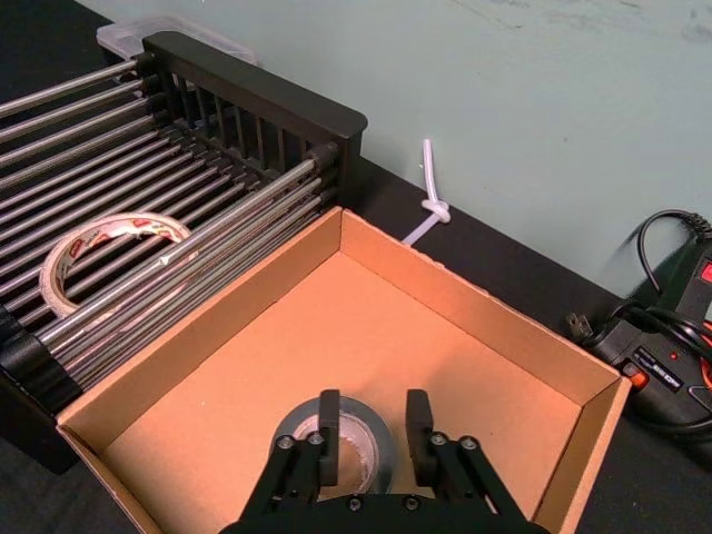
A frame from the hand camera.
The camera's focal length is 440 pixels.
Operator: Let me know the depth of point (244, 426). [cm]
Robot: around 23.4 cm
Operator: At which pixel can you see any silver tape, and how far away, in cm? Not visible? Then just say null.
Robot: (381, 437), 21.2 cm
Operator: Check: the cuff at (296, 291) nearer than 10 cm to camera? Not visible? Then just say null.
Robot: null
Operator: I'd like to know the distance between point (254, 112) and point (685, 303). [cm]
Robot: around 29.6 cm
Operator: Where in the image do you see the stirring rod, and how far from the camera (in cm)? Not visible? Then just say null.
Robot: null
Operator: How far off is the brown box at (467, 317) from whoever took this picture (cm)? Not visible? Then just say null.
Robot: around 27.6 cm
